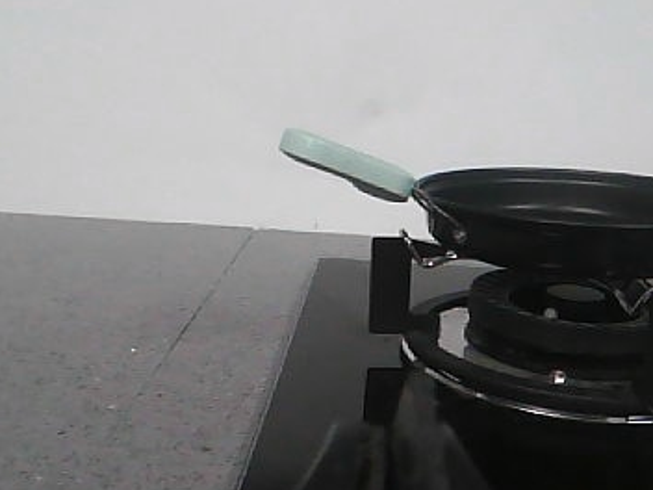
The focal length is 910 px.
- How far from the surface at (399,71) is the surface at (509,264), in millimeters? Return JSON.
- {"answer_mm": 358}
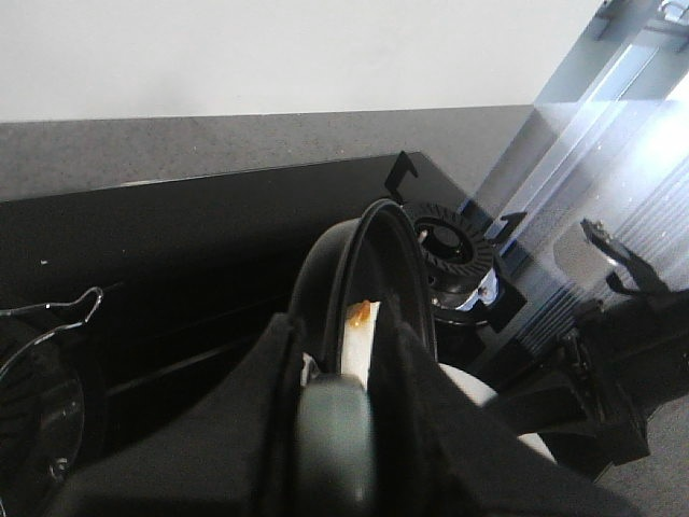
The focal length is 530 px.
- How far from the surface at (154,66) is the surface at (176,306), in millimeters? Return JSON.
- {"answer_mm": 260}
